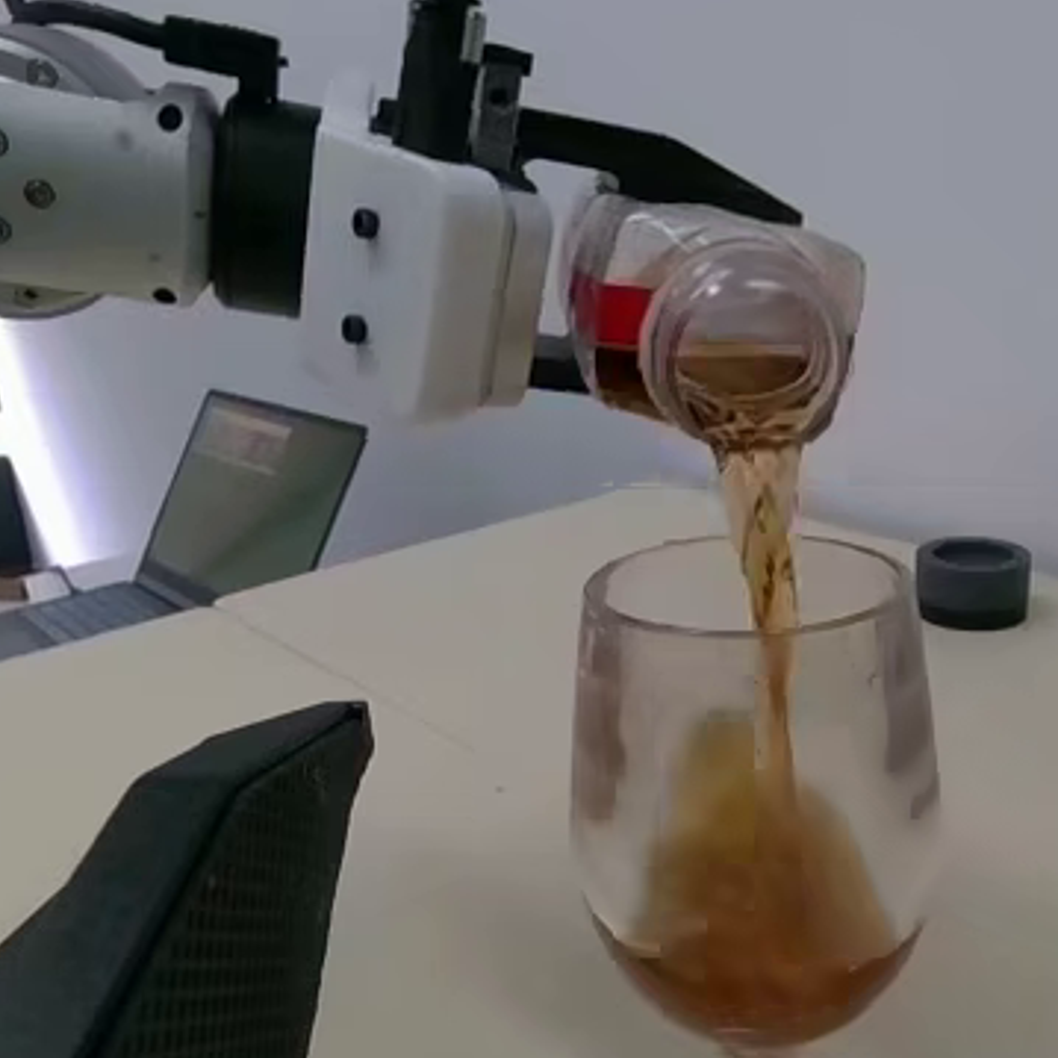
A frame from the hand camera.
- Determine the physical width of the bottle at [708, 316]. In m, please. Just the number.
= 0.041
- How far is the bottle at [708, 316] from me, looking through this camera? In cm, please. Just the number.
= 20.8
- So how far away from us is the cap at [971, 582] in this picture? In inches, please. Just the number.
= 23.8
